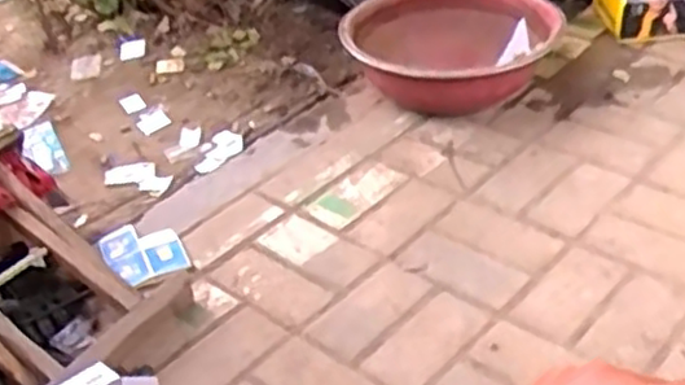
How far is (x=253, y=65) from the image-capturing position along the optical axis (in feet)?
5.859

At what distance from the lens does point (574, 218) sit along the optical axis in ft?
4.219

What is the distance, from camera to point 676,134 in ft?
4.784

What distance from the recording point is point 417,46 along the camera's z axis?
1.687 metres

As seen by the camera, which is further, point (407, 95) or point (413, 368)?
point (407, 95)

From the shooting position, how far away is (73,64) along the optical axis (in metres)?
1.863

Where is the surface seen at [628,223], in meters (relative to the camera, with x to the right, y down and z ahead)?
(0.426, 0.047, 1.264)

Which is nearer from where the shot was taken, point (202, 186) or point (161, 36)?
point (202, 186)

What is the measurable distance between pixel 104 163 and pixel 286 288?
54.7 cm

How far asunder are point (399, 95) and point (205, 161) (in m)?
0.370

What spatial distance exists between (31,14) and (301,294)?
1.219 m

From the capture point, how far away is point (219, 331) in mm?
1160

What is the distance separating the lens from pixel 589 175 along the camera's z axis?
4.466 feet

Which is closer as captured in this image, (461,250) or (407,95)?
(461,250)

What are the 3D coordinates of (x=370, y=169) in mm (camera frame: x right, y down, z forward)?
(48, -39, 1428)

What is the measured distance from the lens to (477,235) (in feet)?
4.165

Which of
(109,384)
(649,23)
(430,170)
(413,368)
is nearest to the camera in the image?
(109,384)

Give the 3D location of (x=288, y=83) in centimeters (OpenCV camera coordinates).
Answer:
(-11.1, -22.1, 172.2)

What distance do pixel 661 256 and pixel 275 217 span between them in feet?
1.897

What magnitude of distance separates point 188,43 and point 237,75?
8.18 inches

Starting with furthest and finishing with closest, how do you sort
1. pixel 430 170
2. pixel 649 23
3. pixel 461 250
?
pixel 649 23 > pixel 430 170 > pixel 461 250

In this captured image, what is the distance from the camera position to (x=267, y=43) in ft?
6.134

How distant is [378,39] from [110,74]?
59.8cm
